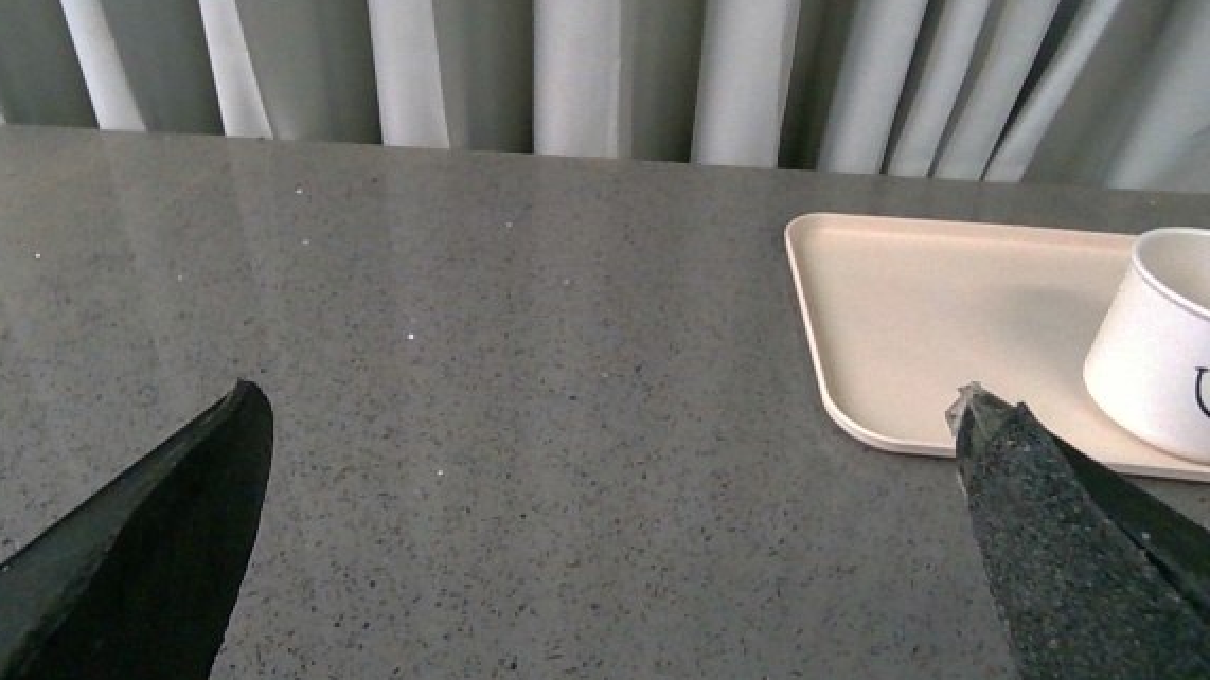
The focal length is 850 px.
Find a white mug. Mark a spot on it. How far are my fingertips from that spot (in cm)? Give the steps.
Where the fingertips would meet: at (604, 416), depth: about 10.2 cm
White mug: at (1147, 371), depth: about 39.6 cm
Forward = object depth - fingertip depth = 39.6 - 10.2 = 29.4 cm
Right of the fingertips: about 28.3 cm
Down from the fingertips: about 4.2 cm
Total distance = sqrt(forward^2 + right^2 + down^2) = sqrt(29.4^2 + 28.3^2 + 4.2^2) = 41.0 cm
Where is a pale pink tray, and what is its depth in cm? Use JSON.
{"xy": [920, 308], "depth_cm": 52.0}
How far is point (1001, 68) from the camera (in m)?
0.608
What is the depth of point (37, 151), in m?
0.696
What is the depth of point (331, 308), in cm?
51.4
